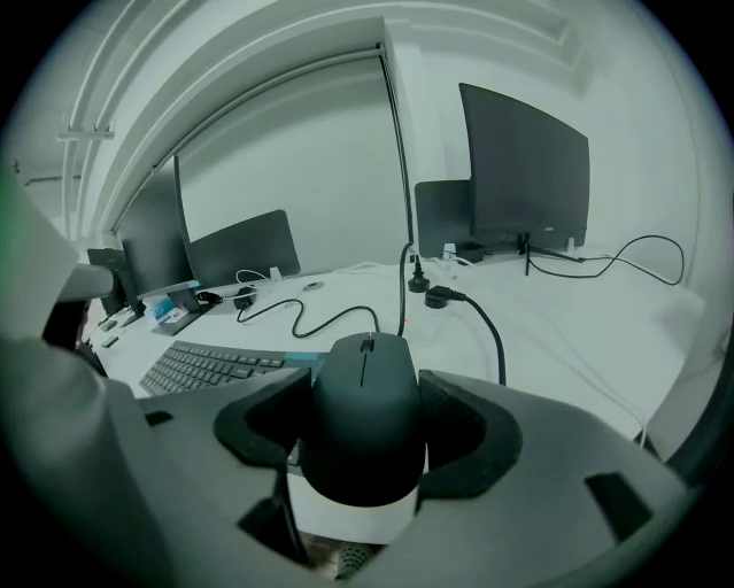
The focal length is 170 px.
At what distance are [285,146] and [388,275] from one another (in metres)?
0.799

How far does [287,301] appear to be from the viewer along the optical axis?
40.6 centimetres

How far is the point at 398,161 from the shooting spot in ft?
2.070

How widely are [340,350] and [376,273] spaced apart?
16.77 inches

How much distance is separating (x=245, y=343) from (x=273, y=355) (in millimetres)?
130

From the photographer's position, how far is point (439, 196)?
0.449 meters

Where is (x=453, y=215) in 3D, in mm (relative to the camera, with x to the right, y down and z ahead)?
(263, -238, 468)

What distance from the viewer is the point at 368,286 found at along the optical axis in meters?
0.445

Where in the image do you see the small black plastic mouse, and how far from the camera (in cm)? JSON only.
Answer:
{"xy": [363, 396], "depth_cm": 7.6}

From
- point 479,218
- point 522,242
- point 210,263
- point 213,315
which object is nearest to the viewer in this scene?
point 479,218

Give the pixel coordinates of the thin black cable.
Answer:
[493, 333]

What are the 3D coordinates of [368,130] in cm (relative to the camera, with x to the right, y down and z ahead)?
(0.6, -70.8, 57.7)

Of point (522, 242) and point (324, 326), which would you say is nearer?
point (324, 326)

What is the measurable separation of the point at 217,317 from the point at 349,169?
76.3cm

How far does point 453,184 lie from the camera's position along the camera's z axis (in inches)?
16.69

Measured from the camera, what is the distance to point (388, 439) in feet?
0.207

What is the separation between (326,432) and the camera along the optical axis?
0.068m

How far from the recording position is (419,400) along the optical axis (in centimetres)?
8.2

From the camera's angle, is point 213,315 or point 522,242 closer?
point 213,315
